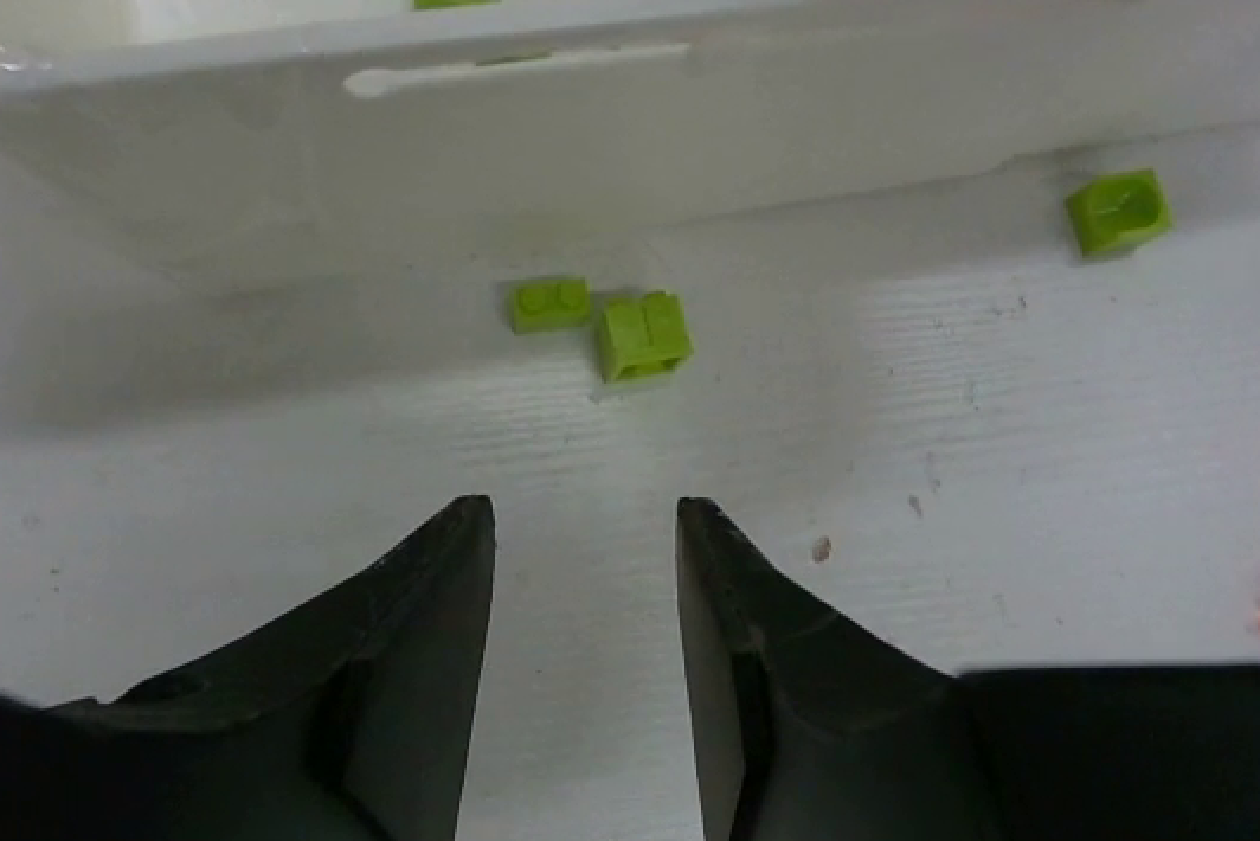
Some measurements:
[request] In this photo, which way must the lime green brick at pixel [645, 342] travel vertically to reach the lime green lego at pixel [1119, 212]: up or down?
[reply] up
[request] Is the lime green lego at pixel [1119, 212] to the right of the lime green brick at pixel [645, 342] or to the left of it, in the image?
[reply] right
